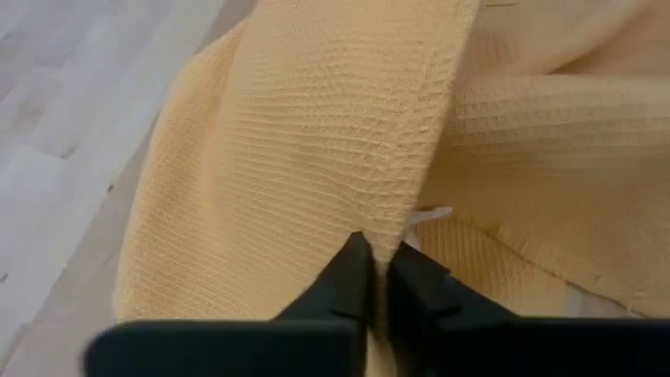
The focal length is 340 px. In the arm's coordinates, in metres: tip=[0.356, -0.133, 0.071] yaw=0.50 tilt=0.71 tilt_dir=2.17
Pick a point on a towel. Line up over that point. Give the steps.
Towel: pixel (396, 233)
Spot straight below the gripper: (369, 280)
Error right in the image ~ 0.008 m
Error up in the image ~ 0.002 m
Image right, in the arm's axes = (cos(yaw), sin(yaw)) = (cos(0.50), sin(0.50)) = (0.878, 0.479)
Image up, in the arm's axes = (-sin(yaw), cos(yaw)) = (-0.479, 0.878)
Move = error right * image right + error up * image up = 0.008 * (0.878, 0.479) + 0.002 * (-0.479, 0.878) = (0.006, 0.006) m
New position = tip + move = (0.356, -0.133) + (0.006, 0.006) = (0.362, -0.127) m
Length of the move = sqrt(0.006**2 + 0.006**2) = 0.008 m
Lined up before the move (within 0.02 m)? 0.008 < 0.02, so yes
